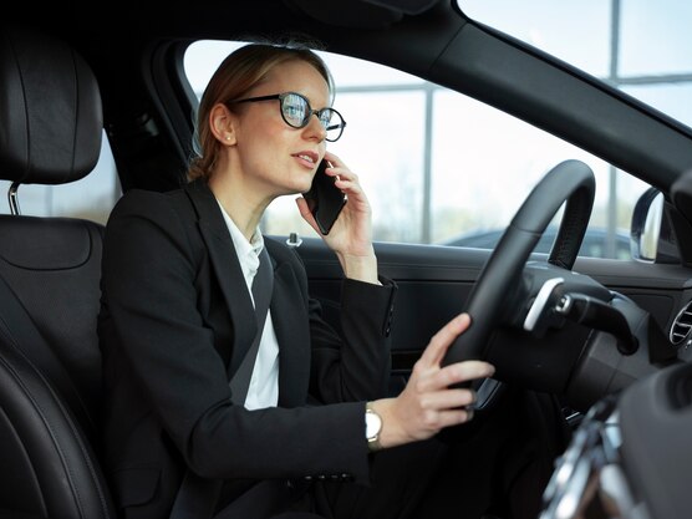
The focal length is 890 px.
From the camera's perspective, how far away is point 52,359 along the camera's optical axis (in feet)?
5.08

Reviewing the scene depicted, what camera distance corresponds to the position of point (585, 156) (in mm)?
1454

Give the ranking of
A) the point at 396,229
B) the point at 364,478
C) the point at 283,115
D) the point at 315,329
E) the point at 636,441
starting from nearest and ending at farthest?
the point at 636,441 < the point at 364,478 < the point at 283,115 < the point at 315,329 < the point at 396,229

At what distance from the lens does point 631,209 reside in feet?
6.52

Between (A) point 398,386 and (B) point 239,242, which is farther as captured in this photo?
(A) point 398,386

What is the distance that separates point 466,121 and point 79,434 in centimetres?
480

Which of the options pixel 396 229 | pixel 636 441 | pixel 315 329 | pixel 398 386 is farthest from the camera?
pixel 396 229

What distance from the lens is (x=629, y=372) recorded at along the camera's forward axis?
1140 millimetres

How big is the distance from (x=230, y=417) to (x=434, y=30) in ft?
2.54

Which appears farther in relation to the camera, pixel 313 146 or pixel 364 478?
pixel 313 146

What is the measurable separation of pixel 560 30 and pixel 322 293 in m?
4.07

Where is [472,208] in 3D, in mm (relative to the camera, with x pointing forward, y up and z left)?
(6838, 391, -969)

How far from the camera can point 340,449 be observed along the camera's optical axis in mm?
1214

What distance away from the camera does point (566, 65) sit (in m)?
1.45

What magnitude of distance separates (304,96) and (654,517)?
1116mm

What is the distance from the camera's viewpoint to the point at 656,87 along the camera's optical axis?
5514 mm

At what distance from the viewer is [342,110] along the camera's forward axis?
1.70 meters

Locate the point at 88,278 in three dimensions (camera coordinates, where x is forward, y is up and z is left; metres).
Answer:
(1.72, -0.04, 0.49)

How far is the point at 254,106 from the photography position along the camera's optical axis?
1.54m

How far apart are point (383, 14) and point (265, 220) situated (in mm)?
4579

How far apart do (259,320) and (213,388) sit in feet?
0.88

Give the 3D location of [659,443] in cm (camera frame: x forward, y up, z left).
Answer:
(56, -12, -20)

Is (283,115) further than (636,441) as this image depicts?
Yes
